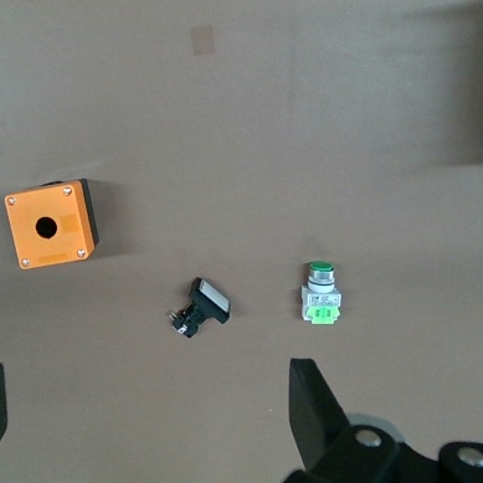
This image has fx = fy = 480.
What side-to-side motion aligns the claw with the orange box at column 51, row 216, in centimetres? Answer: left by 12.0 cm
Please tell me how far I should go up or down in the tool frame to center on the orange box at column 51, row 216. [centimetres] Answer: up by 0.8 cm
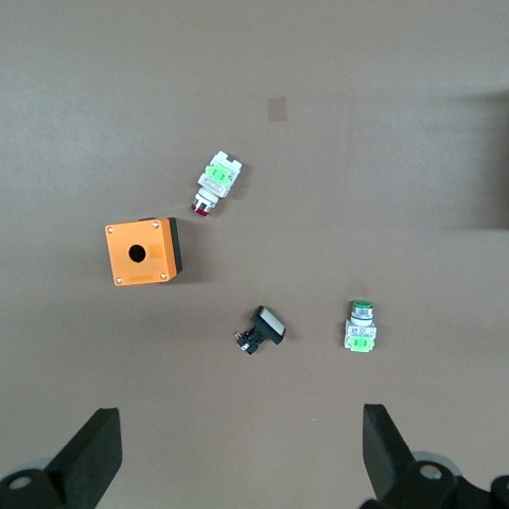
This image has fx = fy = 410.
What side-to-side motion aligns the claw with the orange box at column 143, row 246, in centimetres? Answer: left by 14.6 cm
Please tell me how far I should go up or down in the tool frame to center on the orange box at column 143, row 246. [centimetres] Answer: up by 4.8 cm
